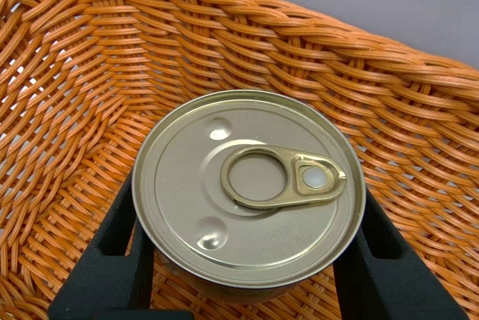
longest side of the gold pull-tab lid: 4 centimeters.
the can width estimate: 7 centimeters.
